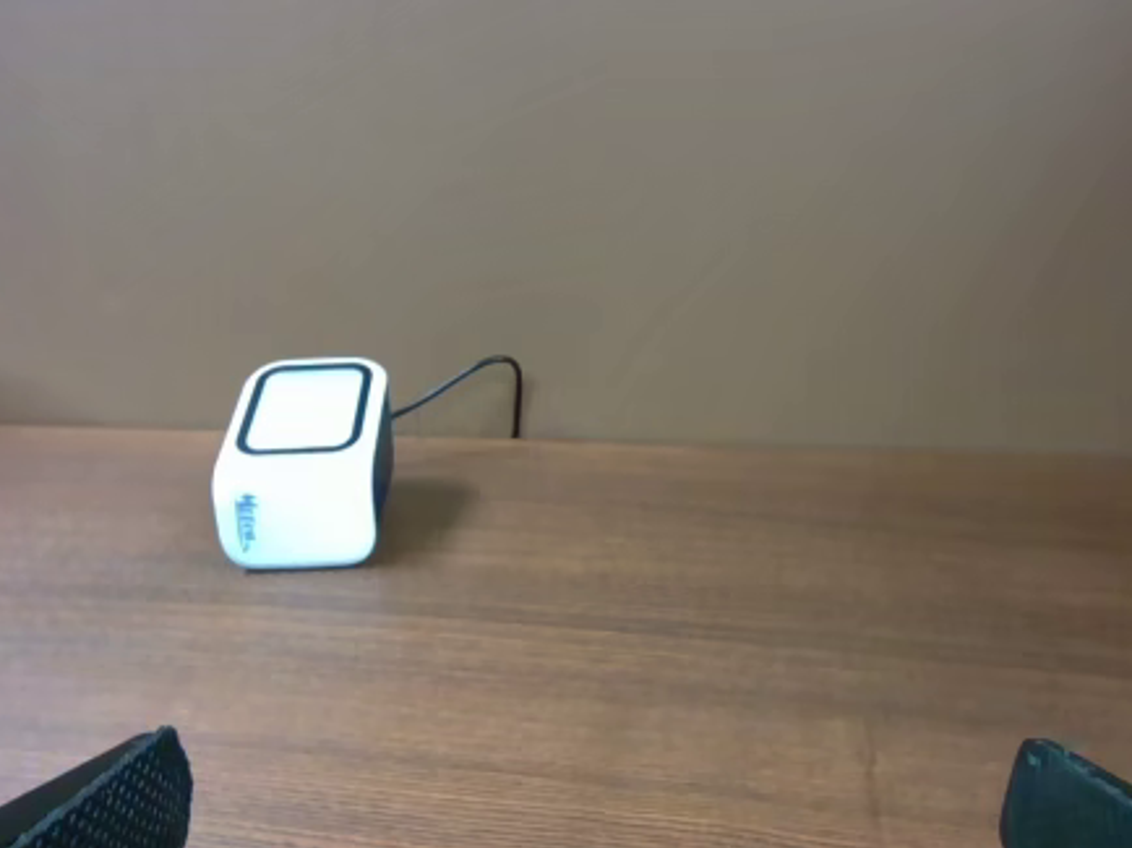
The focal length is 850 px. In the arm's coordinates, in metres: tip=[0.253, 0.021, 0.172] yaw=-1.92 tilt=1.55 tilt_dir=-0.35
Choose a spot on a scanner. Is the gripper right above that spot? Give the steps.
Scanner: at (306, 468)
Where the gripper would land: below the picture
Error right in the picture ~ -0.163 m
Error up in the picture ~ 0.347 m
Picture right, in the arm's axes = (cos(yaw), sin(yaw)) = (cos(-1.92), sin(-1.92)) = (-0.342, -0.940)
Picture up, in the arm's axes = (-sin(yaw), cos(yaw)) = (0.940, -0.342)
Move = error right * picture right + error up * picture up = -0.163 * (-0.342, -0.940) + 0.347 * (0.940, -0.342) = (0.382, 0.035) m
New position = tip + move = (0.253, 0.021) + (0.382, 0.035) = (0.635, 0.056) m
Length of the move = sqrt(0.382**2 + 0.035**2) = 0.384 m
Lined up (within 0.02 m)? 0.384 >= 0.02, so no
